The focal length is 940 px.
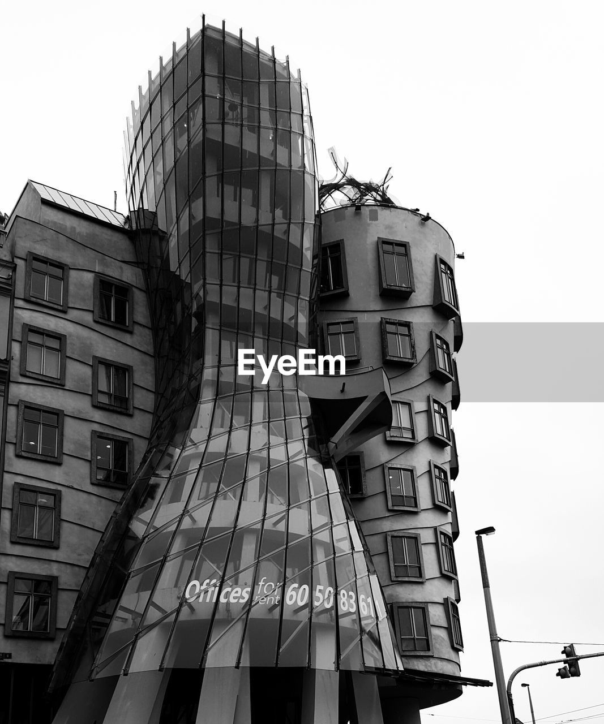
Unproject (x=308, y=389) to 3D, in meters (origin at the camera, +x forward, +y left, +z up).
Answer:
(31.14, -0.23, -0.93)

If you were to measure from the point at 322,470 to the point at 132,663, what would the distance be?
8.37 meters

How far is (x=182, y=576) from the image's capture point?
25.3 metres

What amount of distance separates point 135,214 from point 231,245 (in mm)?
5595

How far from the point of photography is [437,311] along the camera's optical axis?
35844mm

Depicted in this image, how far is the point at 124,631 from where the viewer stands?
24.9 m

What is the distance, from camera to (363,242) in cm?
3578

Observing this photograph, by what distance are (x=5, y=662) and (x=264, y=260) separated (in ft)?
48.5

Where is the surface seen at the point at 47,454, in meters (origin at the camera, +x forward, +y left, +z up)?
(29.47, 7.97, -2.90)

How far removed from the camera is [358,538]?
2822 centimetres

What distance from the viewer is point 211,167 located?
31.8 meters

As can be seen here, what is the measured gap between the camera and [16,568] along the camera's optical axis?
2747cm

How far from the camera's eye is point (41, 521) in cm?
2853

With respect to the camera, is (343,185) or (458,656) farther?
(343,185)

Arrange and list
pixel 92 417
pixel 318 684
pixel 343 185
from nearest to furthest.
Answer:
pixel 318 684, pixel 92 417, pixel 343 185

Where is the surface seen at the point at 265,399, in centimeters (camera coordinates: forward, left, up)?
(2994, 117, -120)

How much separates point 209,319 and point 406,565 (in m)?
10.5

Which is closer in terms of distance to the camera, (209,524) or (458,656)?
(209,524)

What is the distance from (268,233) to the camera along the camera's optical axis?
105ft

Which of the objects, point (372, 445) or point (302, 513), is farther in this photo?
point (372, 445)

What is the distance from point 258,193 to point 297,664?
618 inches

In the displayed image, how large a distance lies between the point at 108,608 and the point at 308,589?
5.53 meters

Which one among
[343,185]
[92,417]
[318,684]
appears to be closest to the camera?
[318,684]
